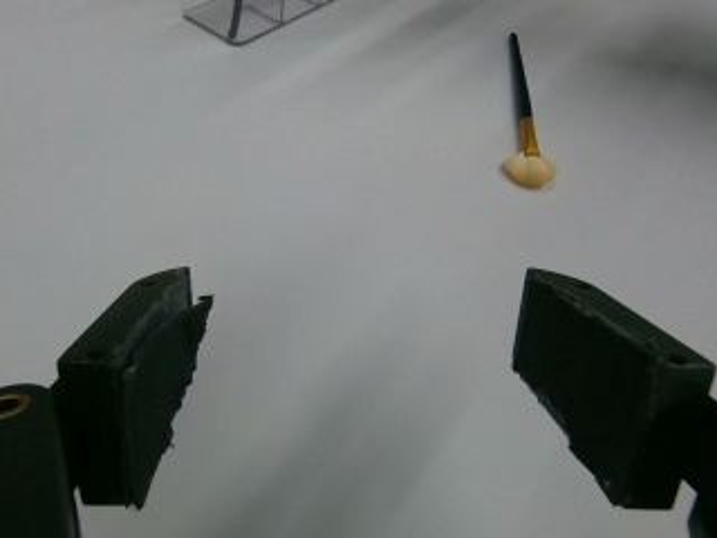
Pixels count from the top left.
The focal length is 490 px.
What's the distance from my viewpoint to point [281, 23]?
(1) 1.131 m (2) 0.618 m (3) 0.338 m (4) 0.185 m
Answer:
(3)
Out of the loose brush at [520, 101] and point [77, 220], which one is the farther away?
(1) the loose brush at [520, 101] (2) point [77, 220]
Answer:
(1)
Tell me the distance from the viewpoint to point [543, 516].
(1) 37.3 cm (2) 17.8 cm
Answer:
(2)
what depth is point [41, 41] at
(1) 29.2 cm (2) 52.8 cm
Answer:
(1)
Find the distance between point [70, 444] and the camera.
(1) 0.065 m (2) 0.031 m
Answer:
(1)
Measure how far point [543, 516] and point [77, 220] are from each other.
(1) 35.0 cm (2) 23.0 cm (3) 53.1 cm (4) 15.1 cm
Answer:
(2)
